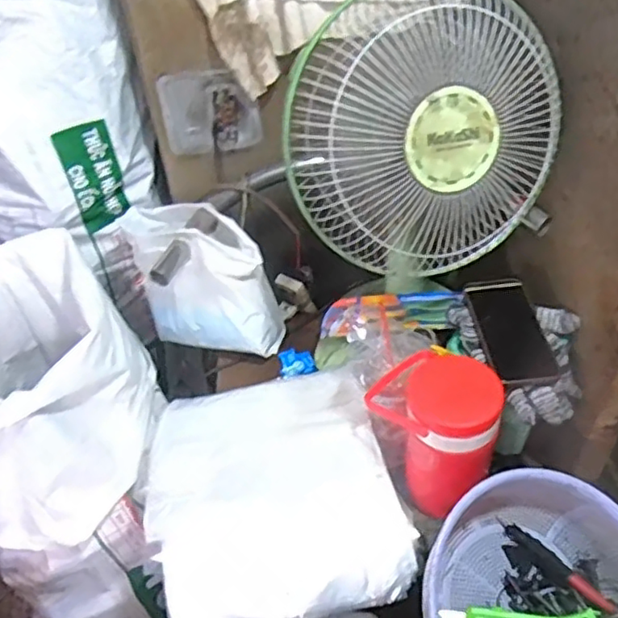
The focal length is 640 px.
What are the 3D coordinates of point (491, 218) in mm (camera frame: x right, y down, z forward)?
(241, -120, 841)

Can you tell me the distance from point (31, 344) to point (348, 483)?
2.026ft

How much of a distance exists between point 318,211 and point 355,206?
44 millimetres

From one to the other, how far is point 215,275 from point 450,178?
0.35 meters

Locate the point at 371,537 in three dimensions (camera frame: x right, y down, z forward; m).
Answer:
(0.076, 0.278, 0.775)

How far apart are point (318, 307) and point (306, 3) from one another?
1.585 feet

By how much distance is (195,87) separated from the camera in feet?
3.28

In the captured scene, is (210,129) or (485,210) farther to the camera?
(210,129)

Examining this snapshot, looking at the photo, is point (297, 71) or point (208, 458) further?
point (208, 458)

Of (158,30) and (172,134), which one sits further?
(172,134)

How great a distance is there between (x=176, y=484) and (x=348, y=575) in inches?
9.38

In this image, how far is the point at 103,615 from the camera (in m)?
1.03

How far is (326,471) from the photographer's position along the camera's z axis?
80.1 centimetres

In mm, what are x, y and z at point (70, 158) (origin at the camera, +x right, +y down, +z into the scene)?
(-376, -237, 1003)

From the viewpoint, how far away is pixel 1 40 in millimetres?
852

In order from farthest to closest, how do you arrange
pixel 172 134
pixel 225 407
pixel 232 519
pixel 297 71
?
pixel 172 134 > pixel 225 407 > pixel 232 519 > pixel 297 71

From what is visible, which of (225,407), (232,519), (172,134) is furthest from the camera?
(172,134)

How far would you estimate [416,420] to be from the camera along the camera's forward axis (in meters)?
0.71

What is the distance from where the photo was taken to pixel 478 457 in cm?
82.3

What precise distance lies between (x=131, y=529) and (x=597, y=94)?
838 mm

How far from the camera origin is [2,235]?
1076 millimetres

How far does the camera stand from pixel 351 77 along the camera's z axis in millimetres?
666

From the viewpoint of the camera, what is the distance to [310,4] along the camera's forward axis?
922 millimetres
